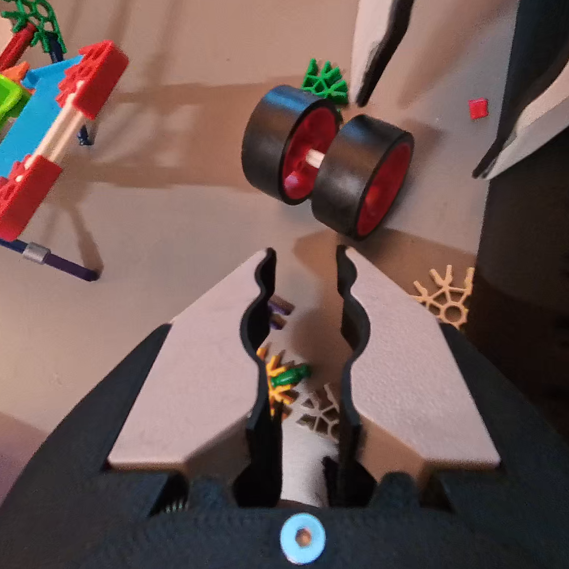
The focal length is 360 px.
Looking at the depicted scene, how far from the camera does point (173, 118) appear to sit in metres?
0.205

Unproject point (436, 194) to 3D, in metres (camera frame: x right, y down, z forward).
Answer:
(0.064, -0.038, 0.147)

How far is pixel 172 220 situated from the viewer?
7.70 inches

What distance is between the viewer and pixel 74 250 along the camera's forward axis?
0.218m

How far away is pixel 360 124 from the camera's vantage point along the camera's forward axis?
0.125 m

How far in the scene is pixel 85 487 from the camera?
61 millimetres

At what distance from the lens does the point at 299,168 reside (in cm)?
14.3

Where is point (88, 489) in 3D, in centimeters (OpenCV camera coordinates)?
(-3.2, 3.3, 6.0)

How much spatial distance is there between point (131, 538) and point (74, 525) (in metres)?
0.012

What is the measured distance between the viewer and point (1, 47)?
26.6 centimetres

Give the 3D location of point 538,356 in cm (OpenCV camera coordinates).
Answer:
(8.1, 2.3, 10.9)

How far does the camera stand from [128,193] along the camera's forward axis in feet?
0.686

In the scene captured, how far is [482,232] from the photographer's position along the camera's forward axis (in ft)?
0.426
